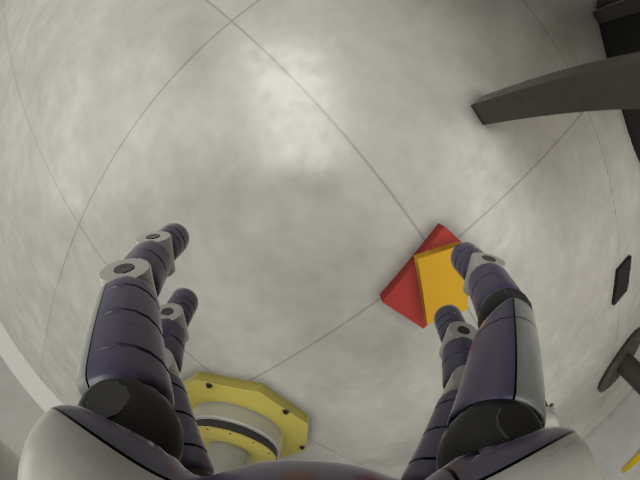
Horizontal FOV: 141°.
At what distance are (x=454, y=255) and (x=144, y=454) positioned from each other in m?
0.21

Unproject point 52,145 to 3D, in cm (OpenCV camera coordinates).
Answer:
(-97.5, -34.4, 54.1)

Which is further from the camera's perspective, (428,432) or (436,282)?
(436,282)

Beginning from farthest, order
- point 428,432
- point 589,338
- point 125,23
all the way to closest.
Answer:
point 589,338 > point 125,23 > point 428,432

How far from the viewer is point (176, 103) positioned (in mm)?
526

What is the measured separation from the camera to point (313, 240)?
62.2 centimetres

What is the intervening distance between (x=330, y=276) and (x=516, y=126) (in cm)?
65.6

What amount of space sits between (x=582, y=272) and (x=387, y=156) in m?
0.92

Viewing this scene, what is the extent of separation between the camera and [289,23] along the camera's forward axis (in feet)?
1.53

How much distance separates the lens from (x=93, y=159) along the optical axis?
1.848ft

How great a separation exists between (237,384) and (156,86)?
0.93 m

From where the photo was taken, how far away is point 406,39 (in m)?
0.47

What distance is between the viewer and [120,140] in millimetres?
550

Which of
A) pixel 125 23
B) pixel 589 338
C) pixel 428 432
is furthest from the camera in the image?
pixel 589 338

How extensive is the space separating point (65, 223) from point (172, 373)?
3.266ft

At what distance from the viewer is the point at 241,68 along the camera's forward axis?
1.653 ft

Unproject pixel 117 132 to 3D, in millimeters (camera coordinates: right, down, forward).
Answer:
(-579, -308, 543)

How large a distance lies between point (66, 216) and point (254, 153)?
2.528 feet

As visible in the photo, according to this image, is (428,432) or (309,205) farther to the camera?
(309,205)

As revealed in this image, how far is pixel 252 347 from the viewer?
724mm

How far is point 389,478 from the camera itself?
32 mm

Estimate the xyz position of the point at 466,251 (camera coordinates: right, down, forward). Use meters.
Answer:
(0.108, 0.008, 0.171)

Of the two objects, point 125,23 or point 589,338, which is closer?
point 125,23
